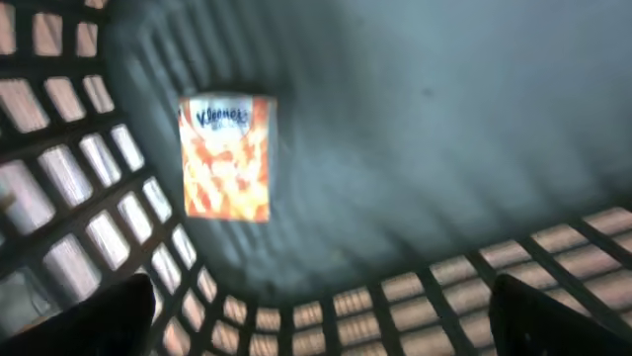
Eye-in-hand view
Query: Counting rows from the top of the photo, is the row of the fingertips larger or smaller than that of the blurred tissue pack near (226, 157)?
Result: larger
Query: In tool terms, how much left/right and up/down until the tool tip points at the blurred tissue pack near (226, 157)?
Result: left 2.1 inches / up 0.0 inches
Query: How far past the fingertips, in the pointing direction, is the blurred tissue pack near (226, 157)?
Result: about 4.1 inches
